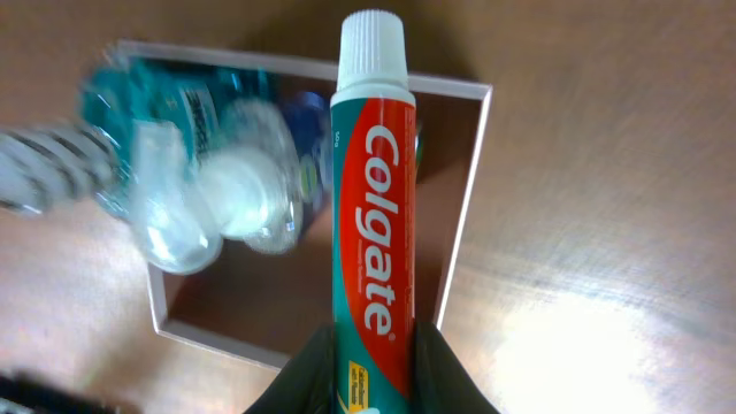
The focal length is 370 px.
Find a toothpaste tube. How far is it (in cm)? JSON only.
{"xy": [374, 128], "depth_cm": 8.0}
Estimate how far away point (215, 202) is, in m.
0.156
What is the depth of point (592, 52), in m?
0.222
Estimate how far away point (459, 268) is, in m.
0.289
